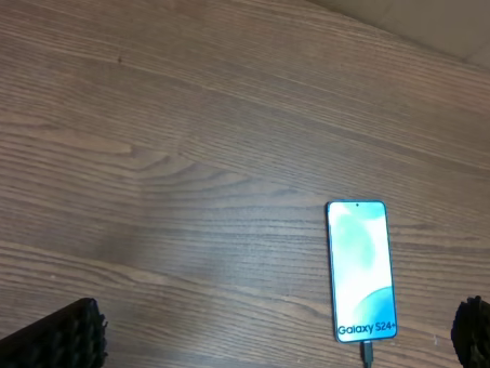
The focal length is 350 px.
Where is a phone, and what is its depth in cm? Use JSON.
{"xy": [356, 217], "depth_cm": 41.3}
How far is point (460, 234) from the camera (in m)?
0.456
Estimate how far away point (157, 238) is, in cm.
36.3
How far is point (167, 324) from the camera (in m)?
0.350
